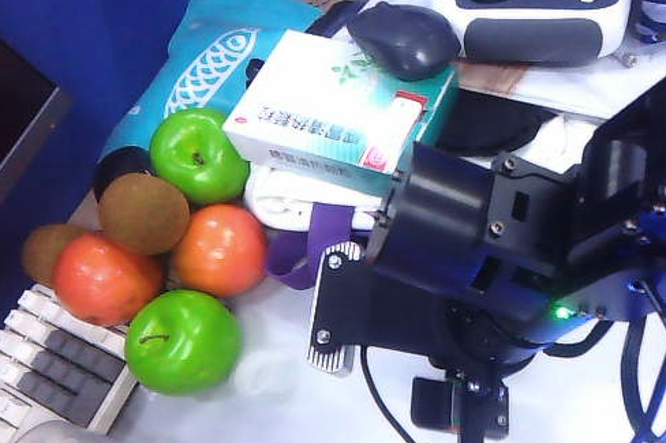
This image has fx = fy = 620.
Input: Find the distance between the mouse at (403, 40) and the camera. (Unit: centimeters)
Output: ~43.9 centimeters
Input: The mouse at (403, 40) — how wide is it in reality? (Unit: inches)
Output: ~2.2 inches
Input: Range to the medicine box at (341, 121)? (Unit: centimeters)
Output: ~44.7 centimeters
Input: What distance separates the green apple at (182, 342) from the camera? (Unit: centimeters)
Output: ~45.5 centimeters
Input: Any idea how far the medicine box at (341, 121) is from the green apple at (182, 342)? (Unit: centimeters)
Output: ~19.9 centimeters
